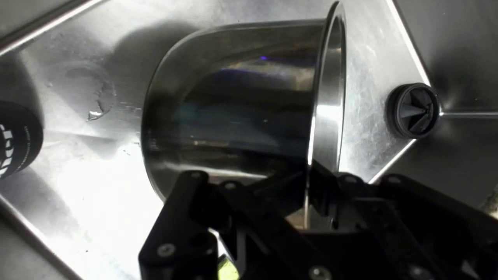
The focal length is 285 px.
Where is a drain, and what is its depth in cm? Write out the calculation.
Pixel: (414, 110)
Edge pixels: (409, 84), (416, 139)
Size in pixels = sqrt((416 - 409)^2 + (139 - 84)^2) = 55 px
True size ≈ 8.2 cm
Depth = focal length * true size / size in pixels = 285 * 8.2 / 55 = 42.5 cm
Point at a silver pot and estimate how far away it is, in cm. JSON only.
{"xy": [237, 105], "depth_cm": 14.8}
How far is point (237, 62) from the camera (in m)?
0.155
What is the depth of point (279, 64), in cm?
14.5
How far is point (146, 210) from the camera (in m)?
0.321
